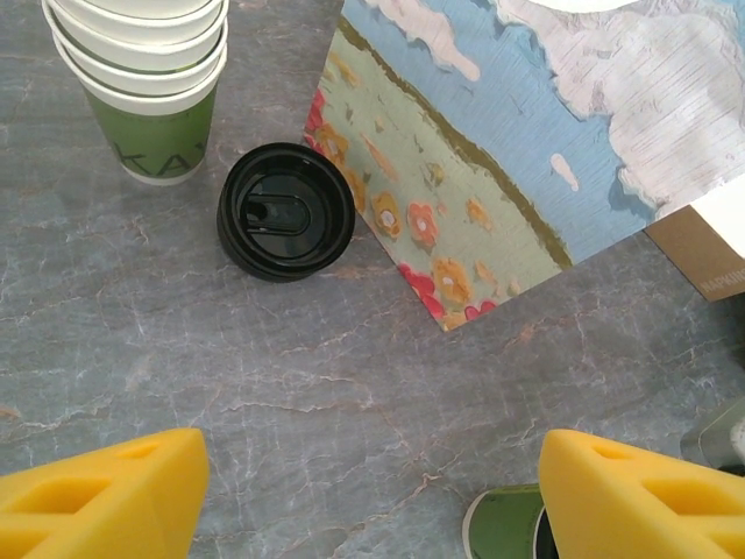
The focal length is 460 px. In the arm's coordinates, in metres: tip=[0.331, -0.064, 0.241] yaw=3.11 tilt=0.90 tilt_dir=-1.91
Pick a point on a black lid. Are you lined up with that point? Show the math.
Black lid: at (285, 209)
Where the gripper would land if it went straight down: (249, 463)
Error right in the picture ≈ 0.004 m
Error up in the picture ≈ 0.162 m
Picture right, in the arm's axes = (cos(yaw), sin(yaw)) = (cos(3.11), sin(3.11)) = (-1.000, 0.032)
Picture up, in the arm's axes = (-sin(yaw), cos(yaw)) = (-0.032, -1.000)
Move = error right × picture right + error up × picture up = 0.004 × (-1.000, 0.032) + 0.162 × (-0.032, -1.000) = (-0.009, -0.162) m
Target = tip + move = (0.331, -0.064) + (-0.009, -0.162) = (0.322, -0.226) m
Distance to move = √((-0.009)² + (-0.162)²) = 0.162 m
Lined up (within 0.02 m)? 0.162 ≥ 0.02, so no
